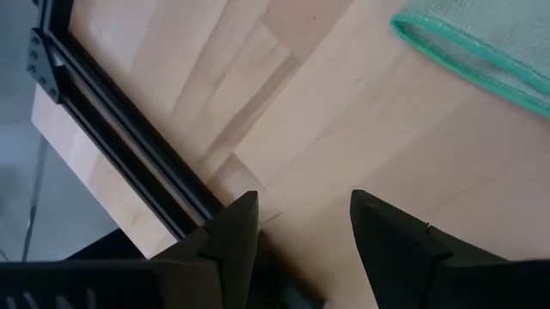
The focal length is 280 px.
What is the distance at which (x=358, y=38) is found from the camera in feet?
0.60

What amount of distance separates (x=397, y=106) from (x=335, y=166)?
2.51 inches

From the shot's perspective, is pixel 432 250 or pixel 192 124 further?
pixel 192 124

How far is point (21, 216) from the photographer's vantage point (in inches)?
108.84

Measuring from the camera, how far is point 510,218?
0.574 ft

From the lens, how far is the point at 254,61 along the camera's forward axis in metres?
0.22

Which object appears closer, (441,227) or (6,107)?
(441,227)

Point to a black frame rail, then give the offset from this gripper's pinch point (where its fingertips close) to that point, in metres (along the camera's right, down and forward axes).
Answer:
(113, 147), offset (-0.204, -0.031, 0.217)

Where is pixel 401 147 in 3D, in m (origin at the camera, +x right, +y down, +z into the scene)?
(0.086, -0.007, 0.192)

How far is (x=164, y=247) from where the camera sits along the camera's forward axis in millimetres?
368

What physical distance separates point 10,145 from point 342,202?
125.67 inches

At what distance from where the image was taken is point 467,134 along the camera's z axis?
0.560ft

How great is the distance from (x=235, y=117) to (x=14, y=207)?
369.5 cm

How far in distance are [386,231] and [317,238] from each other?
185 mm

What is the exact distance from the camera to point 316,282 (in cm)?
26.7

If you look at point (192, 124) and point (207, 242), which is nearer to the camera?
point (207, 242)

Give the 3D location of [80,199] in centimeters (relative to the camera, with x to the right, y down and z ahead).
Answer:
(-152.9, 32.8, 213.7)

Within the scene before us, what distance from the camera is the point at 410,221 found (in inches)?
3.01
